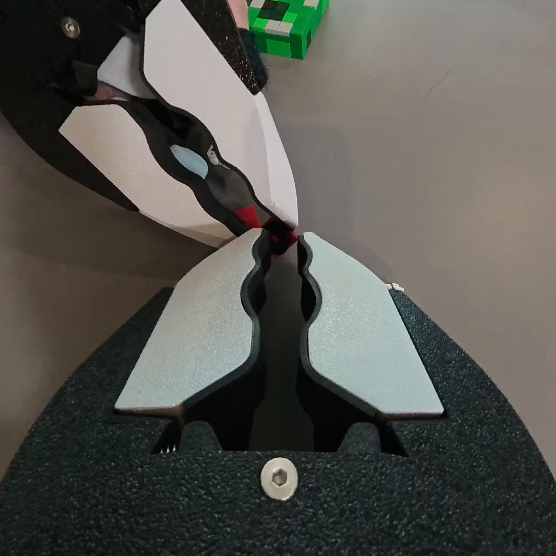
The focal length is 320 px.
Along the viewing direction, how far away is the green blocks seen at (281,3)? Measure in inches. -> 7.3 in
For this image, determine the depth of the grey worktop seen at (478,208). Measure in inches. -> 6.0 in
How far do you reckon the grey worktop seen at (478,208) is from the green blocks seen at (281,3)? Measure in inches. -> 6.6 in
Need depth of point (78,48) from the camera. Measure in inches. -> 4.2 in
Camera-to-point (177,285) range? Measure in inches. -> 3.8 in
